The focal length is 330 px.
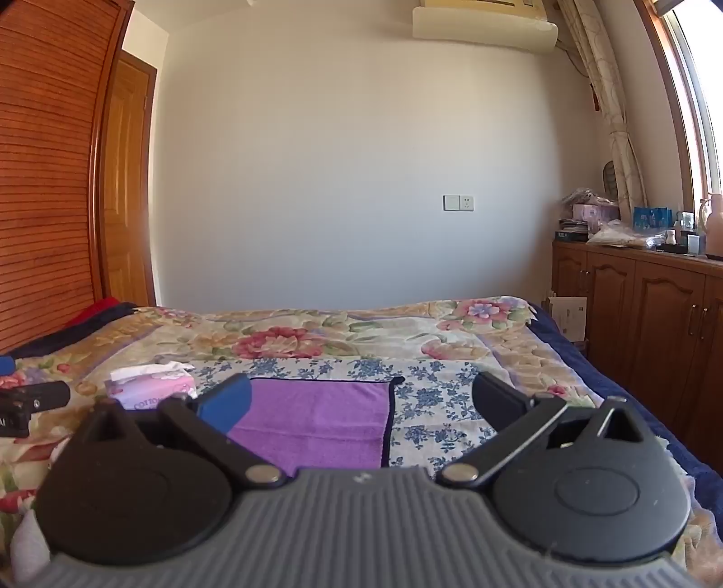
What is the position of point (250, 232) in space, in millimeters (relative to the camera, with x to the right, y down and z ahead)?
(-671, -380, 1881)

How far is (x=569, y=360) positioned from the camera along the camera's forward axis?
0.68 m

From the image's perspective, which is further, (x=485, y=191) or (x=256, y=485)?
(x=485, y=191)

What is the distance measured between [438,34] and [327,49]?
2.200 feet

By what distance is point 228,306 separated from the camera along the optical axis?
198.7 cm

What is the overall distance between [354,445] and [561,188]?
194.1 centimetres

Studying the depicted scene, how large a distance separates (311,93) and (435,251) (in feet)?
3.87

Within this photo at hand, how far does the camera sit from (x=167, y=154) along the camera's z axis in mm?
1801

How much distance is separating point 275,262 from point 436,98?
1.35 meters

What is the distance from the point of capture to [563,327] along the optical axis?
4.915 ft

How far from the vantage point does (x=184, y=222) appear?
1892 millimetres

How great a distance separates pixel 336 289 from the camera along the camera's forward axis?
1.92 meters

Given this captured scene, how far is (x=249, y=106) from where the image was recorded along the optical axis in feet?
5.63

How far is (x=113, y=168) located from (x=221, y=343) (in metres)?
1.50

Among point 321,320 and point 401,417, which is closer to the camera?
point 401,417

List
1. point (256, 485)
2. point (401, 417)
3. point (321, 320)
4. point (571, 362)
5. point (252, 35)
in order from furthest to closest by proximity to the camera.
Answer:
point (252, 35) > point (321, 320) > point (571, 362) > point (401, 417) > point (256, 485)

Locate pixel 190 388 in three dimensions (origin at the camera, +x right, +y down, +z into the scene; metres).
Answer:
(-0.288, 0.154, 0.492)

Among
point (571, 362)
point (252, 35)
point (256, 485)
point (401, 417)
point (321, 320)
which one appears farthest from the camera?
point (252, 35)

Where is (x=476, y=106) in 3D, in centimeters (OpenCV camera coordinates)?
(65.1, -110.0, 163.5)

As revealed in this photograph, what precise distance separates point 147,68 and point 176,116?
0.49 meters

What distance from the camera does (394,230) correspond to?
1.83m

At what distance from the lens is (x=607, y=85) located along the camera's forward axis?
1.14 metres

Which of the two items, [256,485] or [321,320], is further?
[321,320]
